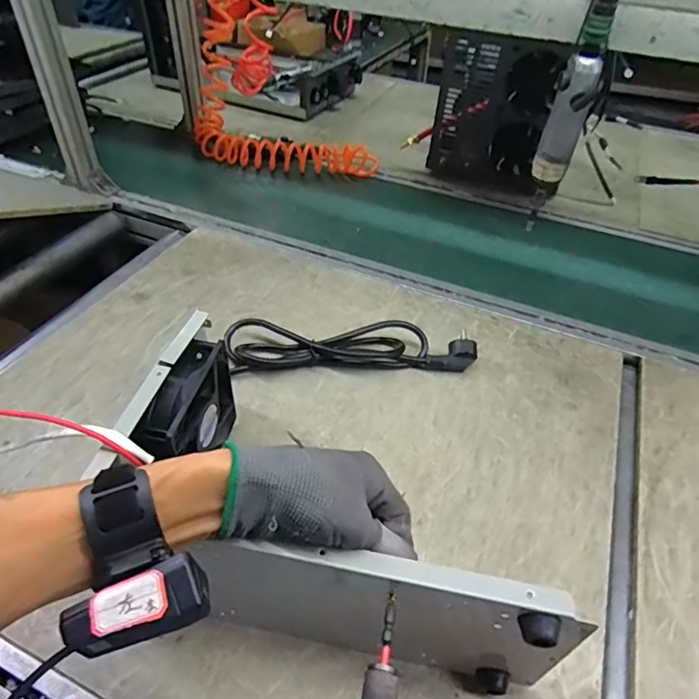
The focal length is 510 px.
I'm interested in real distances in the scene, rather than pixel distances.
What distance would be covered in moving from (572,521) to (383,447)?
0.205 meters

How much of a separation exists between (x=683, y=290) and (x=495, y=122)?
0.474 m

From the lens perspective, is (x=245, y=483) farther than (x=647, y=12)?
No

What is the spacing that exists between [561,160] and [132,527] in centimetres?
60.2

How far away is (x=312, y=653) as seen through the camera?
0.420m

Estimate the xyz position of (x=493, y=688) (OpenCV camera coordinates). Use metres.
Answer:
(0.110, 0.260, 0.390)

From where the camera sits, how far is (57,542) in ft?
0.890

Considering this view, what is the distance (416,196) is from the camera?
1023mm

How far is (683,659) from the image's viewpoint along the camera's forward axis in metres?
0.425

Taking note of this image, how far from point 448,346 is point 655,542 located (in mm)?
308

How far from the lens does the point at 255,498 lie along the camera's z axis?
0.997 ft

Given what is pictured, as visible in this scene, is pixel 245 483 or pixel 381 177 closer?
pixel 245 483

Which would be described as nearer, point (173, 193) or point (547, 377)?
point (547, 377)

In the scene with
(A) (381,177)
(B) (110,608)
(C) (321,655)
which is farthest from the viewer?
(A) (381,177)

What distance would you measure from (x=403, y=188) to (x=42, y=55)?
0.662m

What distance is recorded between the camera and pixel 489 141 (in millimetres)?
1040

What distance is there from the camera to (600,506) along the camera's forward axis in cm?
52.4

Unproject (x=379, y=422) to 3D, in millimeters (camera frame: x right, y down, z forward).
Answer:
(35, 86, 599)

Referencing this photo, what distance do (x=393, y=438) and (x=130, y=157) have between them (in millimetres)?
1031

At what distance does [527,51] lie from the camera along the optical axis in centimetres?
89.4

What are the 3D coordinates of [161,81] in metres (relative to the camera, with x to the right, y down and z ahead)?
(-0.522, -0.744, 1.414)

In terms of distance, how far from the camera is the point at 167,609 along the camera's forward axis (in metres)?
0.268

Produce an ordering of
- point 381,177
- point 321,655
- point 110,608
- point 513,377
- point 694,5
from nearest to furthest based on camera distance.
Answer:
point 110,608, point 321,655, point 694,5, point 513,377, point 381,177
